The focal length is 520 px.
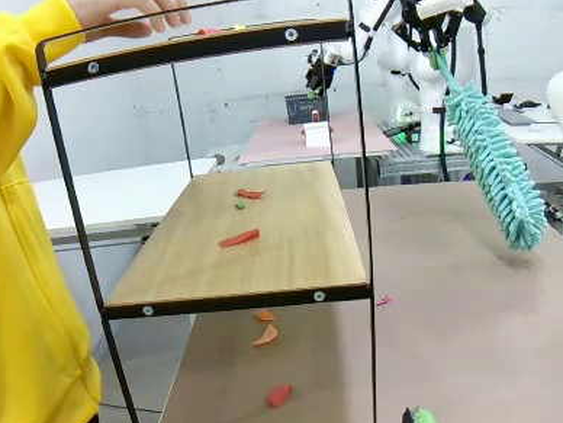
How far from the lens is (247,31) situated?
32.3 centimetres

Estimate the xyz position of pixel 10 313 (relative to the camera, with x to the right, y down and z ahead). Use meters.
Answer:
(-0.277, 0.098, 0.478)

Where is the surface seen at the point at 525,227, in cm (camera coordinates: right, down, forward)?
(34.7, 1.3, 69.0)

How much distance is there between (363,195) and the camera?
110.5 centimetres

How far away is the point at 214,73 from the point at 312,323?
10.043ft

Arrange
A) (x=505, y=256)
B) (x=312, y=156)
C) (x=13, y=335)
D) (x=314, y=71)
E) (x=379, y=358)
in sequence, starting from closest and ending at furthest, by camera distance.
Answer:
(x=13, y=335), (x=379, y=358), (x=505, y=256), (x=312, y=156), (x=314, y=71)

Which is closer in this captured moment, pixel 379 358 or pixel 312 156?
pixel 379 358

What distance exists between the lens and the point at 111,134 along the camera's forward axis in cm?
289.1

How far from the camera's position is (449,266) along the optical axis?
0.738m

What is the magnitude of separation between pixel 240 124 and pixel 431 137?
179.0 cm

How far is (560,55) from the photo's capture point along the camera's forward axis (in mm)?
3367

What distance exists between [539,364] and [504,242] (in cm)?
34.3

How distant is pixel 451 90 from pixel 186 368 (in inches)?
23.00

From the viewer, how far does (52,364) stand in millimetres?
533

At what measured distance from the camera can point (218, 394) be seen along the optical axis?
508mm

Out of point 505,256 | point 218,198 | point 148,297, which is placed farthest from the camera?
point 505,256

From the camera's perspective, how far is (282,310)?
0.666 meters

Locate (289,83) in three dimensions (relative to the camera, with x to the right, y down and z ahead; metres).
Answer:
(0.064, -0.863, 3.469)

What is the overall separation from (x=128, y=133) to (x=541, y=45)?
9.608ft

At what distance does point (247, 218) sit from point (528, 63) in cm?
354.7

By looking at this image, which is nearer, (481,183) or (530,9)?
(481,183)

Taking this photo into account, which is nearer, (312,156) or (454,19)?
(454,19)

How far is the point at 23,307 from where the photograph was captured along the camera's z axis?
494mm
